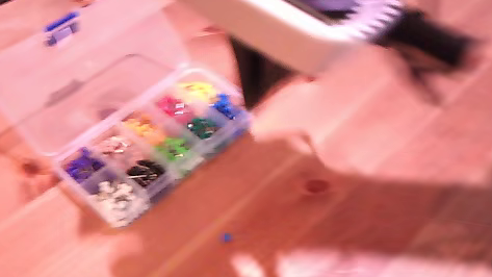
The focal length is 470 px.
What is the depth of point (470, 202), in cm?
29.1
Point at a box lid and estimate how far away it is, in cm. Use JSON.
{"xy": [86, 69], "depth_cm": 35.0}
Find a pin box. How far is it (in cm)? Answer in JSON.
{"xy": [103, 92], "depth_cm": 35.1}
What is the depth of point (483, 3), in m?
0.397
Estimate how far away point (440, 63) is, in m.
0.191
